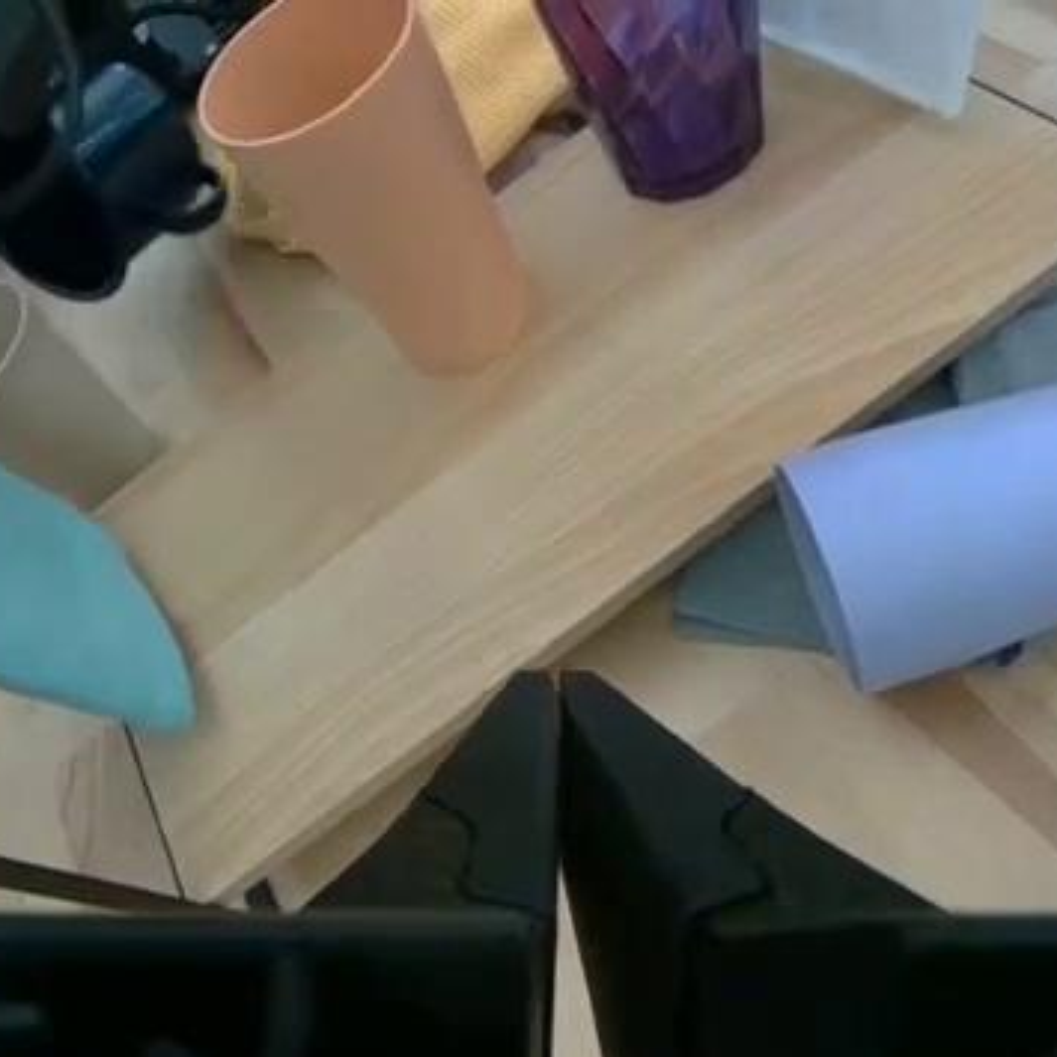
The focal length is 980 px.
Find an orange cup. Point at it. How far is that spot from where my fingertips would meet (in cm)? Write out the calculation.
Where the fingertips would meet: pixel (569, 711), depth ≈ 10.9 cm
Orange cup: pixel (418, 272), depth ≈ 34.1 cm
Ahead = object depth - fingertip depth = 34.1 - 10.9 = 23.2 cm
Right of the fingertips ≈ -3.1 cm
Down from the fingertips ≈ -11.4 cm
Distance = sqrt(ahead^2 + right^2 + down^2) = sqrt(23.2^2 + (-3.1)^2 + (-11.4)^2) = 26.0 cm
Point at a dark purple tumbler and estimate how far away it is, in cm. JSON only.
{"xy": [656, 55], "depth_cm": 33.6}
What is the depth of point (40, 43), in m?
0.339
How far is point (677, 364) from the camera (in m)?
0.355
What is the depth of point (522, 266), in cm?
39.1
